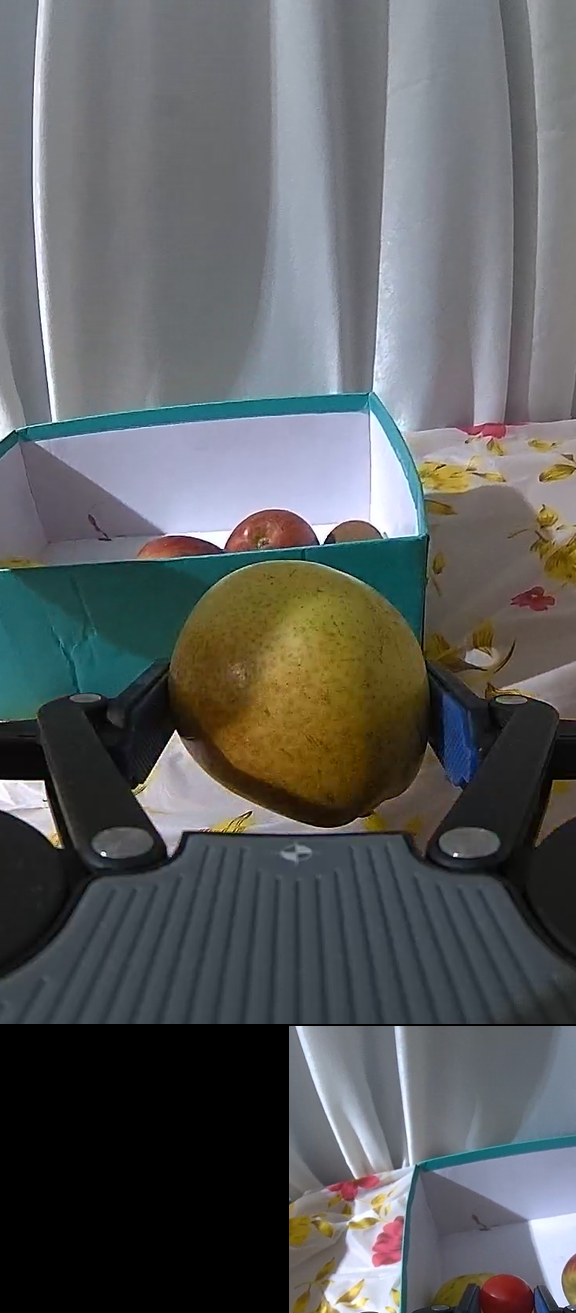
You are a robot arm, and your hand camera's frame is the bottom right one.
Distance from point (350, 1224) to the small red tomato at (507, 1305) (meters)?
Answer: 0.347 m
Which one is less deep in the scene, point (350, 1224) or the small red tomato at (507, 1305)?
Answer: the small red tomato at (507, 1305)
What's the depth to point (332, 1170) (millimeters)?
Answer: 540 mm
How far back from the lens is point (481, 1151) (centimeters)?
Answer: 32.9 cm
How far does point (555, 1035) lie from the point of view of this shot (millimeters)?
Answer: 429 mm
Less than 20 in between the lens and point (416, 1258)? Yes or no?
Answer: yes
